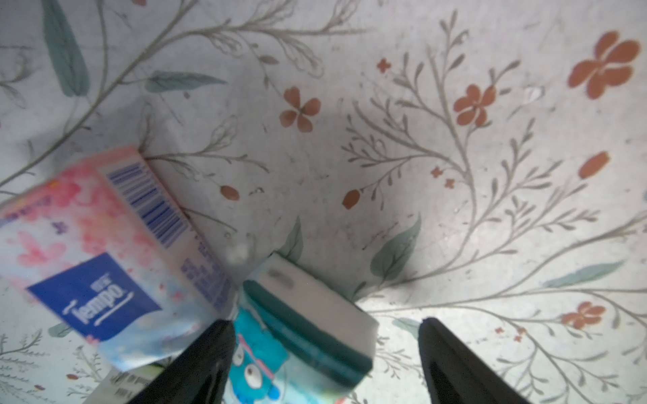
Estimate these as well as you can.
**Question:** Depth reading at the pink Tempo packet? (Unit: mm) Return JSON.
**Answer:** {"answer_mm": 71}

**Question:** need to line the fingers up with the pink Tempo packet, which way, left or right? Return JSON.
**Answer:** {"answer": "left"}

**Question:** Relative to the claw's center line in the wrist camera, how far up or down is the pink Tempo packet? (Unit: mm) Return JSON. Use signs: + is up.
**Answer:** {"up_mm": 43}

